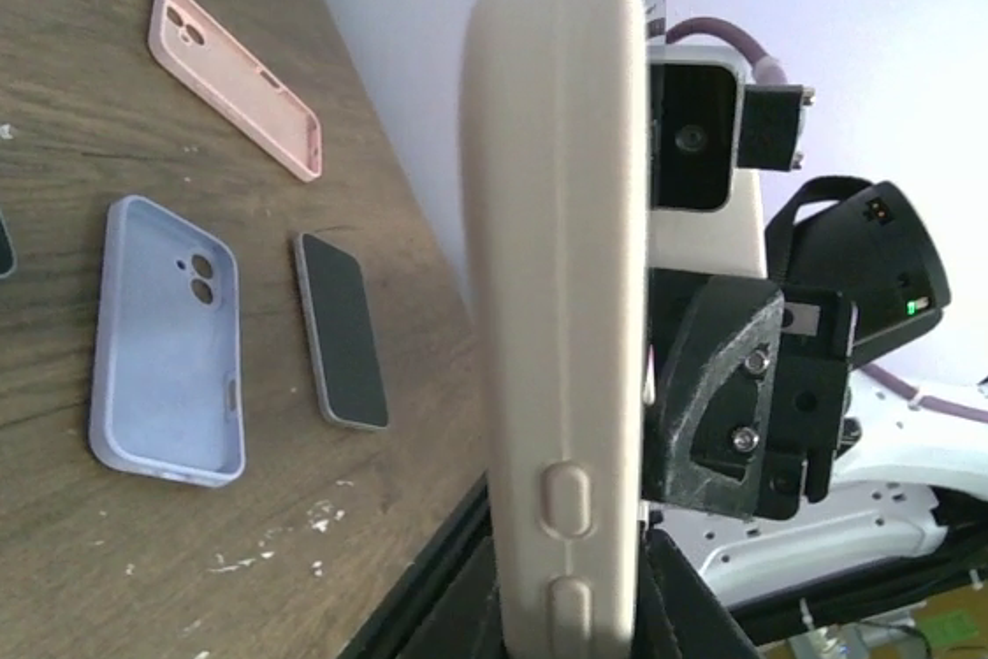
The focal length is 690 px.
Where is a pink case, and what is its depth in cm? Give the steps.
Location: (194, 48)
Edges: (153, 11), (321, 161)
Size in pixels = √((321 - 153)² + (161 - 11)²) = 225 px
True size ≈ 15.6 cm
Depth = focal length · true size / size in pixels = 690 · 15.6 / 225 = 47.8 cm
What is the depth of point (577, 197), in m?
0.05
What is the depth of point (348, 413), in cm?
46.8
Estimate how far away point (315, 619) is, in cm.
37.3
